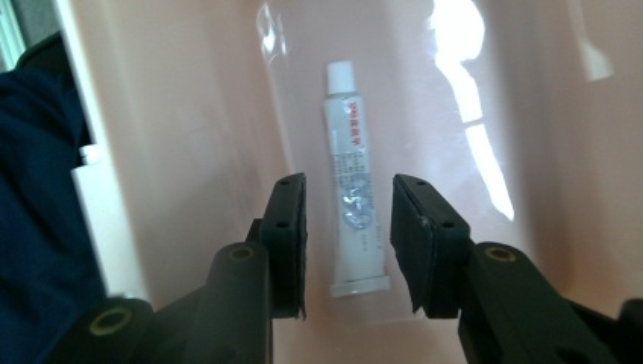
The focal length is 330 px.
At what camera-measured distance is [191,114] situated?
3.50 inches

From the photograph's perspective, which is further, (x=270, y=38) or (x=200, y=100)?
(x=270, y=38)

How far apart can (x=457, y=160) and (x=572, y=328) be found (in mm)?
140

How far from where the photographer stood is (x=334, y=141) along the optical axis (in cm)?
19.3

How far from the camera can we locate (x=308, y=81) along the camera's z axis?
19.2 cm

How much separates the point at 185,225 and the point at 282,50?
142 mm

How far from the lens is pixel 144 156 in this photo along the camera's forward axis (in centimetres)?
8.5

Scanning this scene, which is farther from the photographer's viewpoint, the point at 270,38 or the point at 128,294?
the point at 270,38

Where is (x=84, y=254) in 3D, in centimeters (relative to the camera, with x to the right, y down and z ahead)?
(-19.1, 5.8, 26.3)

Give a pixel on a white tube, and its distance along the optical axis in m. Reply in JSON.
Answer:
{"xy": [352, 182], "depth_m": 0.194}

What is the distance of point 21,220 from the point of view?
254 mm

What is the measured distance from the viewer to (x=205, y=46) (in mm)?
127

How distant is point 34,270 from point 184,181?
26.6 cm

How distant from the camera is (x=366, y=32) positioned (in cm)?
18.2

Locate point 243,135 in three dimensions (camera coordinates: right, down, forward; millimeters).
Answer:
(-35, -21, 148)

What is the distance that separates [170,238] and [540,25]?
0.637ft

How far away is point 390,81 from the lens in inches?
7.22

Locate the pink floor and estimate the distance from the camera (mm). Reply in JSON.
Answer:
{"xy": [190, 114], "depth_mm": 88}
